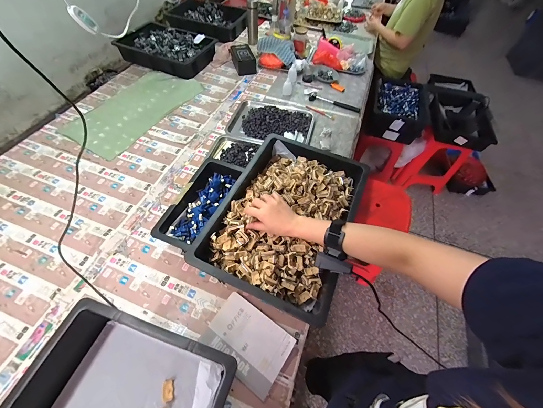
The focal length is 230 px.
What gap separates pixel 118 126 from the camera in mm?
1020

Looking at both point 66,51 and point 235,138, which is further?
point 66,51

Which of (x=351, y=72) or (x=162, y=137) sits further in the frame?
(x=351, y=72)

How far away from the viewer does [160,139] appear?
0.98m

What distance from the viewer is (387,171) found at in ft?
6.08

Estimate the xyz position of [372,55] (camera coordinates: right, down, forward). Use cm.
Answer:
(68.2, -99.5, 156.7)

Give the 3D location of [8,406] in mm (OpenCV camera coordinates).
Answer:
(-393, 302, 348)

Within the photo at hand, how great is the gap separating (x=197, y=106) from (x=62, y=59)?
1.85 meters

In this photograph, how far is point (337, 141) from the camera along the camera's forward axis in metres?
1.02

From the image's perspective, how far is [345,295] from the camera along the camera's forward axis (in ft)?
4.75

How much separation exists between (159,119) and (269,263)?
922mm

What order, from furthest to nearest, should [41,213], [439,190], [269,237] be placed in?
1. [439,190]
2. [41,213]
3. [269,237]

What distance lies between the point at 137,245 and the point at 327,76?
1.26 m

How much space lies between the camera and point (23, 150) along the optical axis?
2.953ft

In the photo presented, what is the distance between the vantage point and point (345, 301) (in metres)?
1.43

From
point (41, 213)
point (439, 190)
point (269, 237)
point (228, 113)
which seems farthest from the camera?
point (439, 190)

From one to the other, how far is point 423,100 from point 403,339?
59.03 inches

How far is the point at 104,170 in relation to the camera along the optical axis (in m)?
0.87

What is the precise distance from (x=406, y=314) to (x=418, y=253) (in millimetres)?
1348

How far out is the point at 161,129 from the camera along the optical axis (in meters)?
1.01

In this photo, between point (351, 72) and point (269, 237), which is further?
point (351, 72)

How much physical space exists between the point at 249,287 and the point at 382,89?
1.77 m

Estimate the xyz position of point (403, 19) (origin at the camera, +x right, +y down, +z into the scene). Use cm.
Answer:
(86.9, -121.9, 153.8)
